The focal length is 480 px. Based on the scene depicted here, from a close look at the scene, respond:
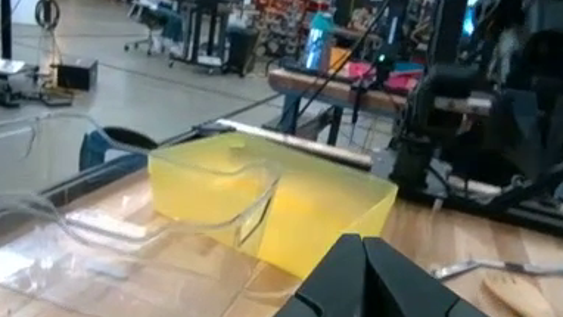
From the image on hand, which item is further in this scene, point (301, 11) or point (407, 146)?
point (301, 11)

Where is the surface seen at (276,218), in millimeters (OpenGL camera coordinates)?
(-4, -63, -495)

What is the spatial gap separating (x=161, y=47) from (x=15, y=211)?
200.14 inches

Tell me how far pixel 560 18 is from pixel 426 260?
312 mm

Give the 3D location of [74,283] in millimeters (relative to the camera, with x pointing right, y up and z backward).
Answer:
(-180, -110, -423)

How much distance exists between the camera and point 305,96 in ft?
6.295

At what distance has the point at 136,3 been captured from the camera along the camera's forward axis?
5179 millimetres

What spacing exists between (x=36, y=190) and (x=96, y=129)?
6.15 inches

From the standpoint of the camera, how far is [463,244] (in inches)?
24.88

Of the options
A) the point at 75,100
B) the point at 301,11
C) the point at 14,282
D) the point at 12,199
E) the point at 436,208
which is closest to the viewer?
the point at 14,282

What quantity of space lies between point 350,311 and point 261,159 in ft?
2.130

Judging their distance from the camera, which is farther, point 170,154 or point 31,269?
point 170,154

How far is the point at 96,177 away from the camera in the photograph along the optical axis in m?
0.608

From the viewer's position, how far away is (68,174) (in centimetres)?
62.5

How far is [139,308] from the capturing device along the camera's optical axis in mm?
402

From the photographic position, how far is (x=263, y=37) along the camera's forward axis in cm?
495.2

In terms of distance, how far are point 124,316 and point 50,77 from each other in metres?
4.017

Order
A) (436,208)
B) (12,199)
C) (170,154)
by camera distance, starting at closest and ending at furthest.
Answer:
(12,199), (170,154), (436,208)

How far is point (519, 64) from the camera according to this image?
0.400m

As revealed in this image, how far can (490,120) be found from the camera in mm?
405

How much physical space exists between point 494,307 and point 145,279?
0.356 metres

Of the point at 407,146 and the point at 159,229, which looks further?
the point at 407,146

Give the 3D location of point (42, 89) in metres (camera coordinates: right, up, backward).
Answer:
(-1.844, 0.530, -3.846)
